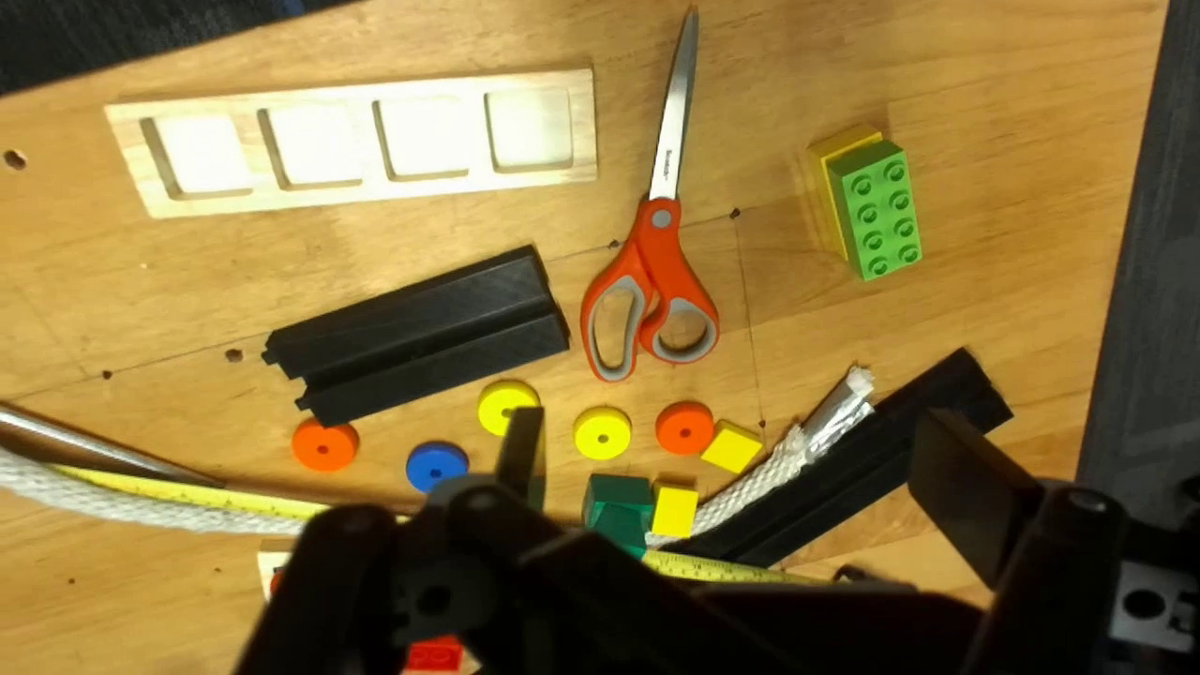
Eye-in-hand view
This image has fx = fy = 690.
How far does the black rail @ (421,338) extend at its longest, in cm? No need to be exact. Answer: Maybe 15 cm.
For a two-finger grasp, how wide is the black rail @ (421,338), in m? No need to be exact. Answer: My estimate is 0.06 m.
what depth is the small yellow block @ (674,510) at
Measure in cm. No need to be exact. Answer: About 46 cm from the camera.
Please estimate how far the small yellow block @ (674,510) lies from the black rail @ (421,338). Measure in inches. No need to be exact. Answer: roughly 8 in
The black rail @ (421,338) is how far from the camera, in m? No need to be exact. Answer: Depth: 0.38 m.
